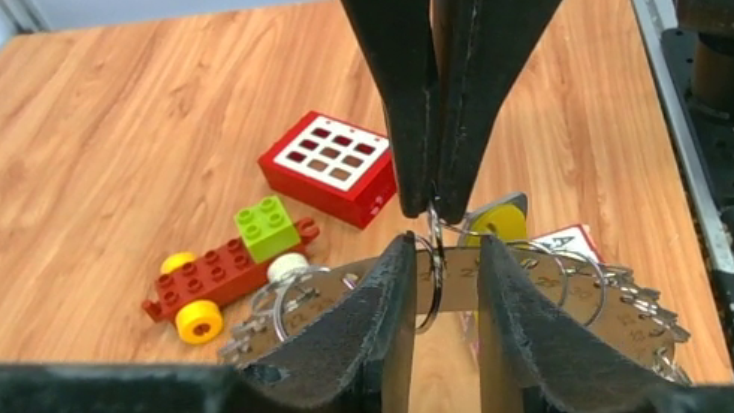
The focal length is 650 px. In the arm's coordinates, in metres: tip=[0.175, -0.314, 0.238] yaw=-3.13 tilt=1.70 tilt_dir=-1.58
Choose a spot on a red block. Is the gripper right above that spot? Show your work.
Red block: at (325, 166)
Where the gripper would land: (448, 249)
Offset right in the image ≈ -0.129 m
Offset up in the image ≈ 0.245 m
Image right, in the arm's axes = (cos(yaw), sin(yaw)) = (cos(-3.13), sin(-3.13)) = (-1.000, -0.012)
Image up, in the arm's axes = (-sin(yaw), cos(yaw)) = (0.012, -1.000)
Move = offset right × image right + offset up × image up = -0.129 × (-1.000, -0.012) + 0.245 × (0.012, -1.000) = (0.132, -0.243) m
Goal = tip + move = (0.175, -0.314) + (0.132, -0.243) = (0.307, -0.557) m
Length of the move = √(0.132² + (-0.243)²) = 0.277 m
Lined up (within 0.02 m)? 0.277 ≥ 0.02, so no
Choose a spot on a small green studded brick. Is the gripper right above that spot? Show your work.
Small green studded brick: at (268, 234)
Where the gripper would land: (448, 249)
Offset right in the image ≈ -0.153 m
Offset up in the image ≈ 0.175 m
Image right, in the arm's axes = (cos(yaw), sin(yaw)) = (cos(-3.13), sin(-3.13)) = (-1.000, -0.012)
Image up, in the arm's axes = (-sin(yaw), cos(yaw)) = (0.012, -1.000)
Move = offset right × image right + offset up × image up = -0.153 × (-1.000, -0.012) + 0.175 × (0.012, -1.000) = (0.155, -0.173) m
Goal = tip + move = (0.175, -0.314) + (0.155, -0.173) = (0.330, -0.487) m
Length of the move = √(0.155² + (-0.173)²) = 0.232 m
Lined up (within 0.02 m)? 0.232 ≥ 0.02, so no
